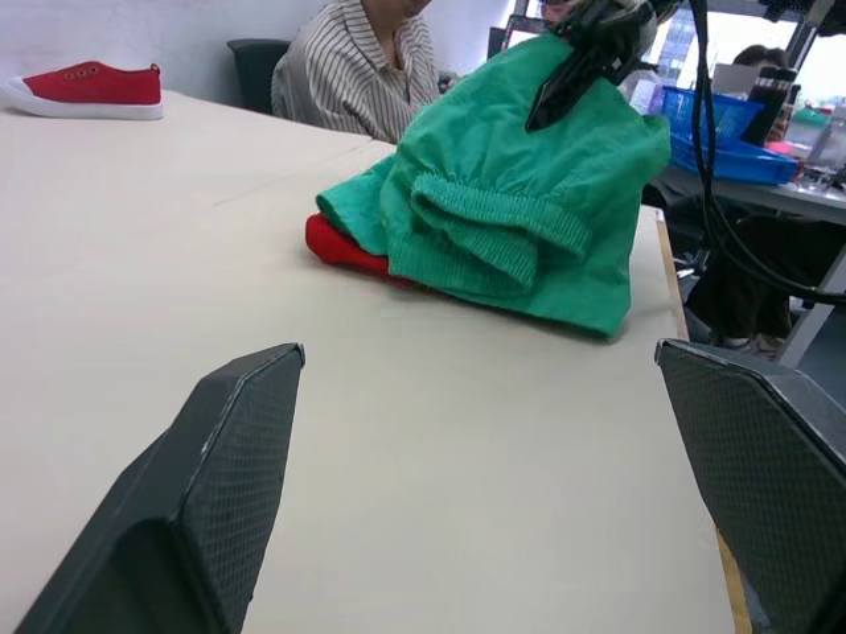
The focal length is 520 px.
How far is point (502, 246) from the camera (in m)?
0.359
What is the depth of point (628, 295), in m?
0.361
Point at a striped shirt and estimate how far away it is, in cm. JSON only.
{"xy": [354, 68], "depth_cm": 95.3}
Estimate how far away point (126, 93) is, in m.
0.635
